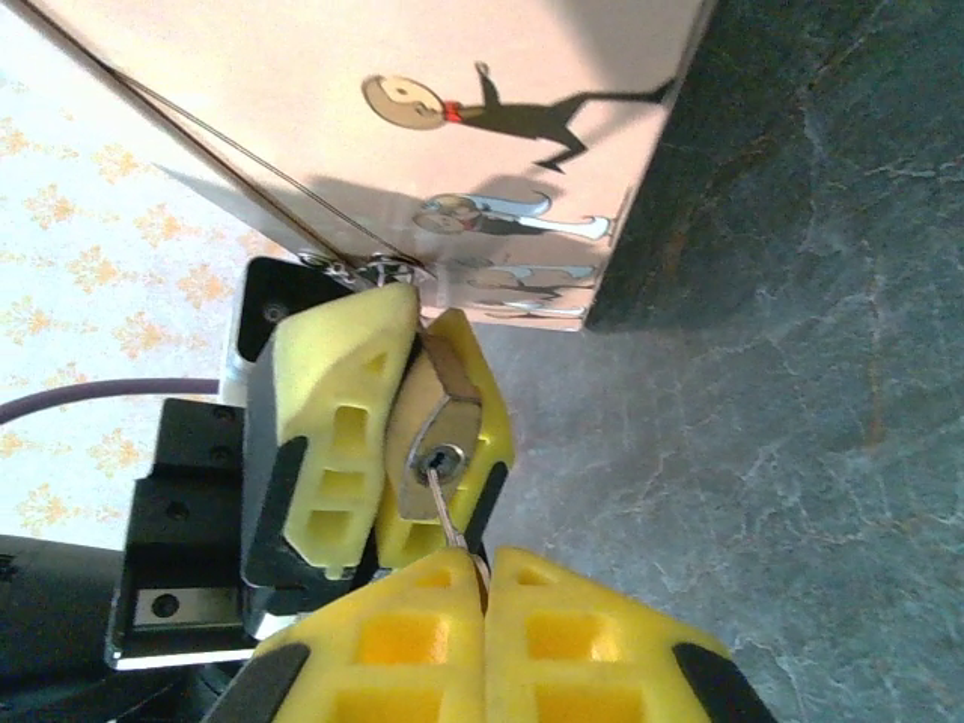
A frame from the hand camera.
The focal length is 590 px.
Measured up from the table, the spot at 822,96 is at 0.0 inches.
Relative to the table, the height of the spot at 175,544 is 5.5 inches.
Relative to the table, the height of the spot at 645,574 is 0.0 inches.
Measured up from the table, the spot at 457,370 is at 3.3 inches.
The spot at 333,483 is 4.1 inches above the table.
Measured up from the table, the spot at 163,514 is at 5.7 inches.
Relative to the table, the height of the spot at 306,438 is 4.4 inches.
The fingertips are 3.2 inches off the table.
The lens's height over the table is 4.3 inches.
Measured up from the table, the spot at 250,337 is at 5.3 inches.
